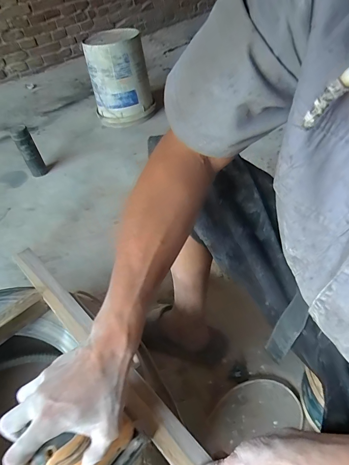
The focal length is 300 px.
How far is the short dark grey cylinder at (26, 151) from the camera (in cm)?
125.9
